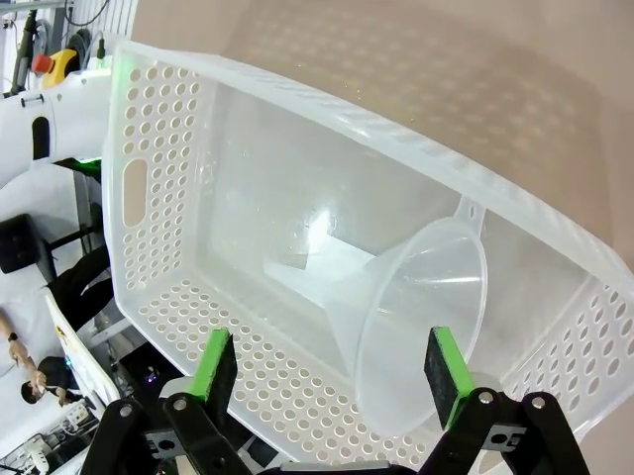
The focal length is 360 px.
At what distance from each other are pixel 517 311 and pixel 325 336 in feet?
0.448

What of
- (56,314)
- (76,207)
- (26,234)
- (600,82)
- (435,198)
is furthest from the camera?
(76,207)

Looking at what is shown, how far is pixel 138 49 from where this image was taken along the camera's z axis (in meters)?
0.149

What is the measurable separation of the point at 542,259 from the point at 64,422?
4.852 metres

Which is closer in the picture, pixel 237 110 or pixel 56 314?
pixel 237 110

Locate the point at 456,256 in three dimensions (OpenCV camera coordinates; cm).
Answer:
(7.4, 0.8, 18.5)

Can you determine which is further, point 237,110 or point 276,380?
point 276,380

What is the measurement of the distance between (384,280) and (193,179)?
16.5 cm

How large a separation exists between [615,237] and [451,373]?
114 millimetres

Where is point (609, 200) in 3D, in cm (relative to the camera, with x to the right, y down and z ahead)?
(13.7, -2.0, 12.9)

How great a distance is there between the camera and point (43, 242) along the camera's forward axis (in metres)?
2.031

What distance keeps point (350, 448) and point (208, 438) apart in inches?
7.16

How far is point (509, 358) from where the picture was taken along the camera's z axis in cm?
18.5

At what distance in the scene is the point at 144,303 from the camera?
27.5cm

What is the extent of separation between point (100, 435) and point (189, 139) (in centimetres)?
21.2

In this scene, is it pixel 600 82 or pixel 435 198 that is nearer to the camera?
pixel 600 82

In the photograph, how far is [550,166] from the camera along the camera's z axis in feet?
0.462

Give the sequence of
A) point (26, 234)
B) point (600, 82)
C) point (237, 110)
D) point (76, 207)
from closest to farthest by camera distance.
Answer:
point (600, 82) → point (237, 110) → point (26, 234) → point (76, 207)

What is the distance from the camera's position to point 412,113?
168 millimetres

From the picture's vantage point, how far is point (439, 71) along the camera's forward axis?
0.501ft

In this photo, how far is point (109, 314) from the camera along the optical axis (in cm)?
287.9

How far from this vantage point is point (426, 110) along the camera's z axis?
0.536 feet

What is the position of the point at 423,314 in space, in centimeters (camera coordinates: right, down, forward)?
(6.2, 4.3, 20.5)
